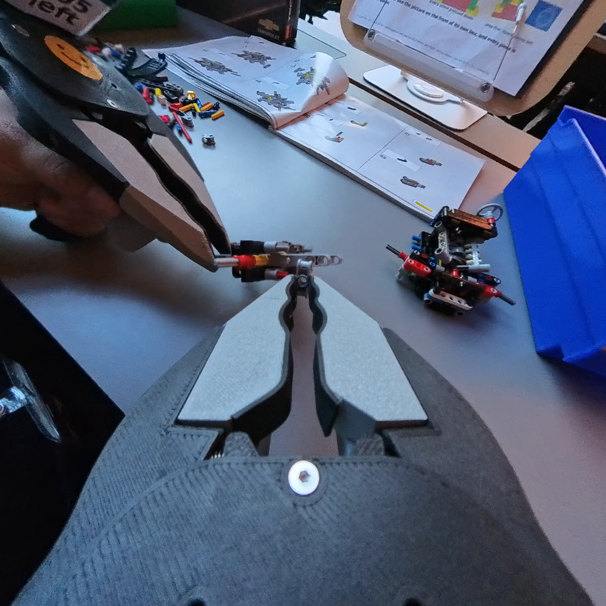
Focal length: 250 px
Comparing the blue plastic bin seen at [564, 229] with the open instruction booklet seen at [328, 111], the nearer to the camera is the blue plastic bin.
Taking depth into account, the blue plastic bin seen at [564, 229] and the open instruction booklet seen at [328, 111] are 13.6 inches apart.
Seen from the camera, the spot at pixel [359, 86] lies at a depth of 18.8 inches.
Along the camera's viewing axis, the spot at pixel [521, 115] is 56.9 inches out.
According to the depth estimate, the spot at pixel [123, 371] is 6.9 inches from the camera.
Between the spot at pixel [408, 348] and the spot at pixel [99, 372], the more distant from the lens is the spot at pixel [99, 372].
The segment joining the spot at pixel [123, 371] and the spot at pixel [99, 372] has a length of 0.6 inches.
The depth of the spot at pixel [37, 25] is 5.6 inches.
